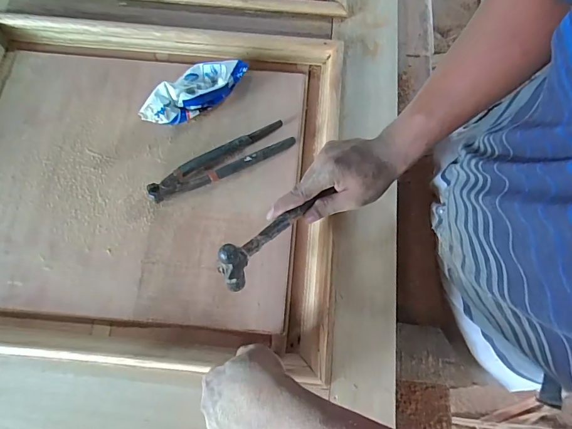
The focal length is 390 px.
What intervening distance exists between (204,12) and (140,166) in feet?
0.96

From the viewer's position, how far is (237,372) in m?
0.39

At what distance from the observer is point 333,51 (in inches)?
24.71

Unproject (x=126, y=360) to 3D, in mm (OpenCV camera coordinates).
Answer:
(-192, 175, 471)

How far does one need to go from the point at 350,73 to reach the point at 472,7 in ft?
5.10

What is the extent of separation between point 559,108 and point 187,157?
46.0cm

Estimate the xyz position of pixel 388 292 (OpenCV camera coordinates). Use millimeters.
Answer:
(139, 106, 534)

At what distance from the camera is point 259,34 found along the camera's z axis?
0.64m

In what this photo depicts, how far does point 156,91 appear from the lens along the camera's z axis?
21.80 inches

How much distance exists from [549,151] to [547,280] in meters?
0.09

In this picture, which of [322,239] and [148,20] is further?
[148,20]

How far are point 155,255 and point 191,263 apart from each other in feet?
0.16

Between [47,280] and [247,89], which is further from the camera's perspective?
[247,89]

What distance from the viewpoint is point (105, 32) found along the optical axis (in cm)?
64.4

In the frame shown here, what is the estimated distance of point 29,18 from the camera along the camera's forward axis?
64.2 centimetres

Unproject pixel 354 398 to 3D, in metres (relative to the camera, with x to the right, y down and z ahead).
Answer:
(0.083, 0.223, 0.476)

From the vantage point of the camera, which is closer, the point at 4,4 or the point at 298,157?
the point at 298,157

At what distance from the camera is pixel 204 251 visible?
54.5cm

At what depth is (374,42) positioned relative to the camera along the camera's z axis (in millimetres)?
645

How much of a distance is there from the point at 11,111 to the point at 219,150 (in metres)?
0.34

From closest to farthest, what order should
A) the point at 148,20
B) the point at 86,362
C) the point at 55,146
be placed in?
the point at 86,362
the point at 55,146
the point at 148,20

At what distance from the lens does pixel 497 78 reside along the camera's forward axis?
16.60 inches

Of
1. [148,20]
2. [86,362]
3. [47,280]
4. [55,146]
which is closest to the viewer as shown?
[86,362]
